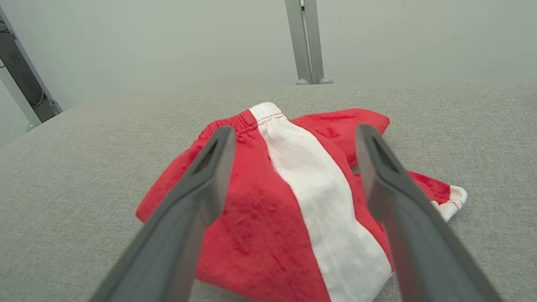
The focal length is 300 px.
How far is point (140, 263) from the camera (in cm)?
6.0
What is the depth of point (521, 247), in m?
0.197
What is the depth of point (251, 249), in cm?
17.2
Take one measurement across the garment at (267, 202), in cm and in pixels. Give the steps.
Physical span ~ 12.5 cm
Edge pixels: (260, 301), (274, 105)
Apparent span = sqrt((274 - 260)**2 + (301 - 105)**2) = 196 px
